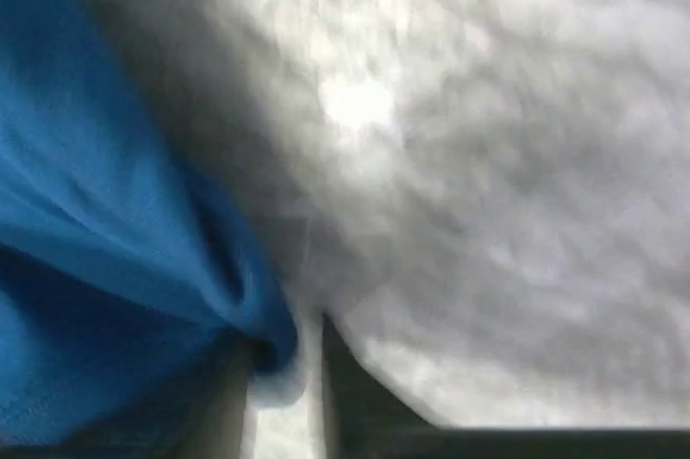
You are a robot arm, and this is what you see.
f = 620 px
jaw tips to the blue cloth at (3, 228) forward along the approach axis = 0.010 metres
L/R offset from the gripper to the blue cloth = 0.063 metres left
